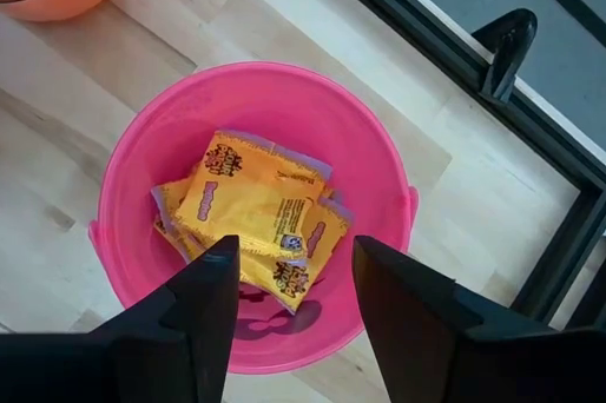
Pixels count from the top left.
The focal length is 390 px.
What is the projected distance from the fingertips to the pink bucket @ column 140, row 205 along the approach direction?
Still 10 cm.

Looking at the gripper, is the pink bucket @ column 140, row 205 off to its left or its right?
My answer: left.

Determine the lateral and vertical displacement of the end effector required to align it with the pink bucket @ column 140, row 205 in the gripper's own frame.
It's 8 cm to the left and 3 cm down in the gripper's frame.

